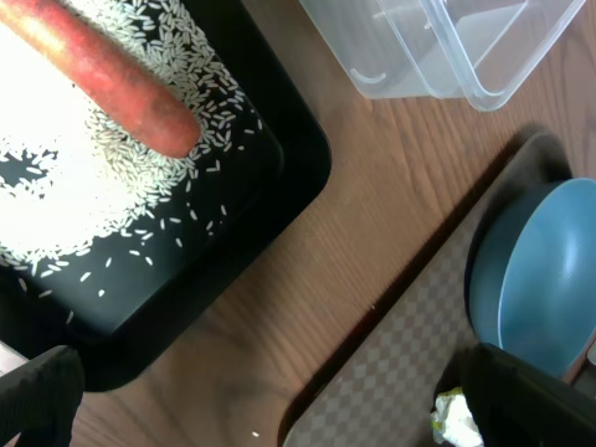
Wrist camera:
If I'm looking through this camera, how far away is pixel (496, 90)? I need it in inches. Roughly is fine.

Approximately 9 inches.

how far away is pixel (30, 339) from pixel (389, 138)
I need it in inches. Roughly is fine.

Approximately 10 inches.

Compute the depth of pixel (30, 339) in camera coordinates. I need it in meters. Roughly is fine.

Approximately 0.18 meters.

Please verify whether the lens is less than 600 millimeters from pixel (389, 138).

Yes.

